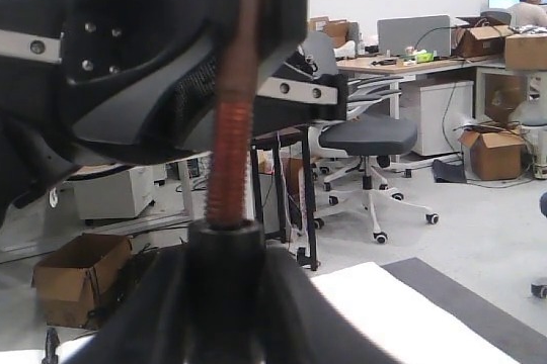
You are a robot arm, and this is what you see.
Q: Estimate the cardboard box at (75, 277)'s real width, not how big it looks in the image.
A: ~33cm
Q: Distance of the cardboard box at (75, 277) from the lens?
A: ~197cm
